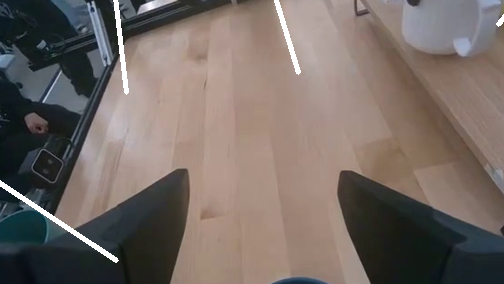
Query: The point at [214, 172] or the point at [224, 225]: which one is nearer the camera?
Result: point at [224, 225]
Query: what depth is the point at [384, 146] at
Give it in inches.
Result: 13.3
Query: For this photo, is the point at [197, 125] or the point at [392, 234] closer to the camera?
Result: point at [392, 234]
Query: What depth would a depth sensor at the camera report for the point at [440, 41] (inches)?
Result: 12.4
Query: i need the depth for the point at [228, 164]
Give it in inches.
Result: 15.2
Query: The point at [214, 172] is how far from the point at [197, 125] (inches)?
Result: 3.9
